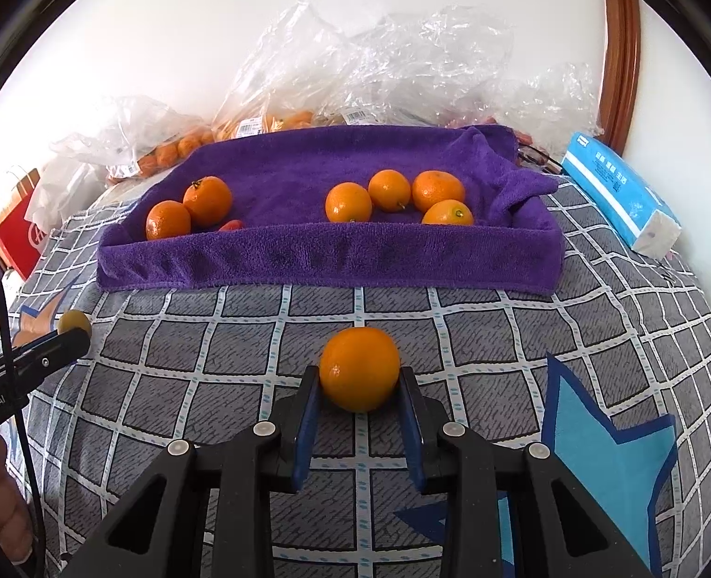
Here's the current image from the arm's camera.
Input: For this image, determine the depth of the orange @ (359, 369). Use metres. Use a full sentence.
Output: The orange @ (359, 369) sits 0.101 metres from the camera.
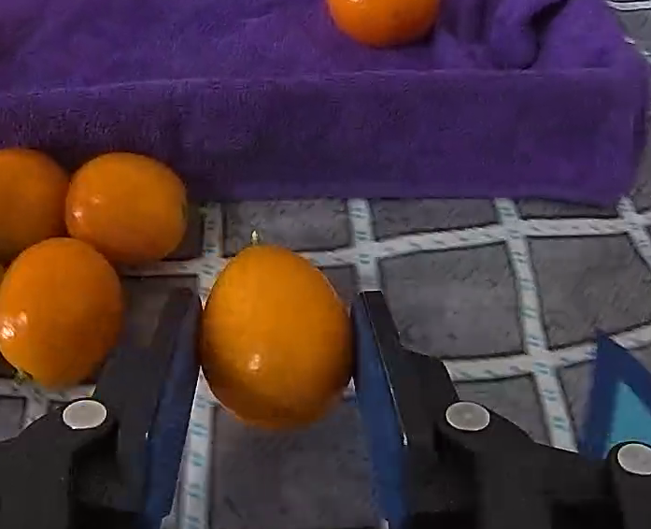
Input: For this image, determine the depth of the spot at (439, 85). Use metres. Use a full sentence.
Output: The spot at (439, 85) sits 0.142 metres from the camera.
